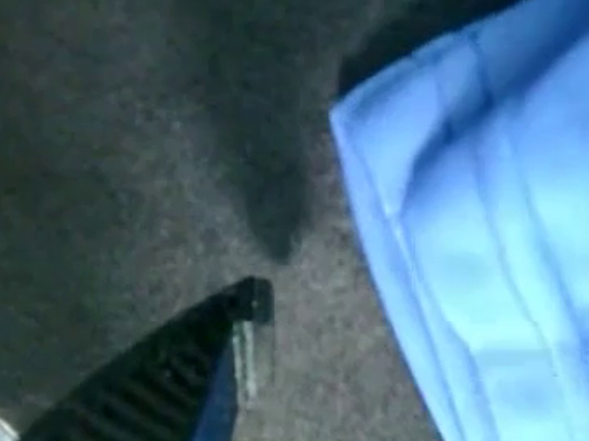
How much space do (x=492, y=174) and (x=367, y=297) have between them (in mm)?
34

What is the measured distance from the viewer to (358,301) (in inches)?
5.33

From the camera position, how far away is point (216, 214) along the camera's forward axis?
12.9 cm

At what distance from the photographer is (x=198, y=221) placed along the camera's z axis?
13.1 cm

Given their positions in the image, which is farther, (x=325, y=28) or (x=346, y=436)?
(x=346, y=436)

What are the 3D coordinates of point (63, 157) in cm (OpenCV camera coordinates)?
(-3.7, -1.0, 12.8)

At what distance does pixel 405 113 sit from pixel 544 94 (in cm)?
1.9

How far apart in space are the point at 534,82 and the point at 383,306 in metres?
0.05

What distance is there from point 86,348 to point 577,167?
9.8cm

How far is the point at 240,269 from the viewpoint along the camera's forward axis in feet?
0.45

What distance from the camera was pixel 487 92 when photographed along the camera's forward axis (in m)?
0.11

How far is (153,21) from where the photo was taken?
109mm

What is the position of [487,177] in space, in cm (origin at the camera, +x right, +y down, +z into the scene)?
(2.8, -0.6, 11.2)

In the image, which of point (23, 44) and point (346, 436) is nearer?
point (23, 44)

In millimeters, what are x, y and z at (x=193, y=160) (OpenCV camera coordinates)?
(-16, -9, 123)

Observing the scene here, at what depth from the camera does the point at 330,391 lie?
0.15 metres

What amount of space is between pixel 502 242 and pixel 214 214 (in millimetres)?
46

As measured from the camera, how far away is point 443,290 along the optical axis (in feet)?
0.41

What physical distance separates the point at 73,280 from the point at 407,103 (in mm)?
71

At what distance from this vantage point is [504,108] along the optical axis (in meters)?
0.11
